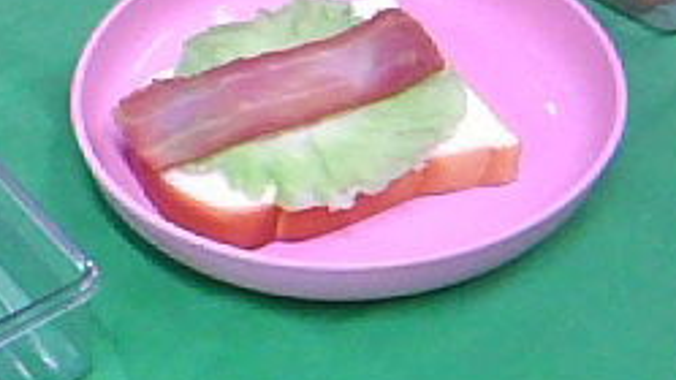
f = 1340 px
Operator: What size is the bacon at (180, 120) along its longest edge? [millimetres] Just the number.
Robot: 125
